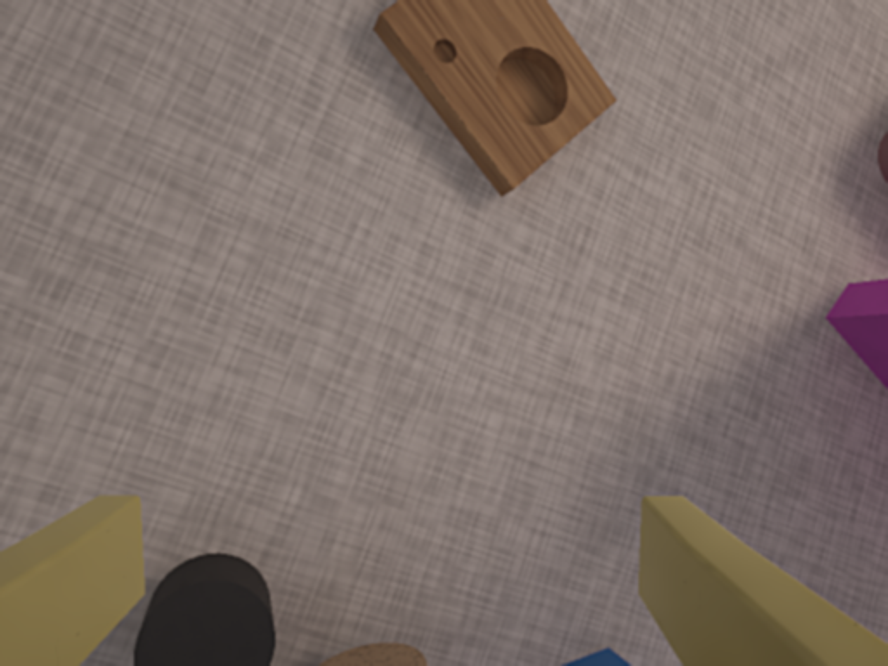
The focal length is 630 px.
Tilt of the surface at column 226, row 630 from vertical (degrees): 90
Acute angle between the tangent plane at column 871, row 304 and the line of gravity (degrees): 0
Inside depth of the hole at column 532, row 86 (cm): 1.1
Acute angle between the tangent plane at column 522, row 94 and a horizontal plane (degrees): 0
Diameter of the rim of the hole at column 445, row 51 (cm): 1.0
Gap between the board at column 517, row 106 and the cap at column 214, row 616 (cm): 17.4
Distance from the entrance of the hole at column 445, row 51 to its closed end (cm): 0.4
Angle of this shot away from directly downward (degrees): 18
